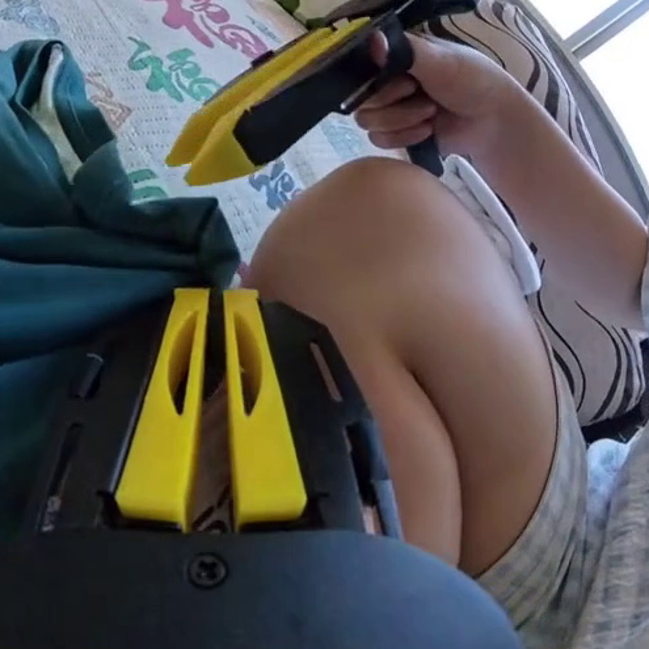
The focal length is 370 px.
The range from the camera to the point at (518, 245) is 43cm.
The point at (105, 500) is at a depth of 6cm.
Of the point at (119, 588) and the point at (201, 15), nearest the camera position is the point at (119, 588).
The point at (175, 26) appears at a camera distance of 37cm.
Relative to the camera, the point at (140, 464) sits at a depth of 6cm.
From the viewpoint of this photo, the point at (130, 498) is 6cm away.
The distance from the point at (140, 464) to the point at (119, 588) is 3cm.
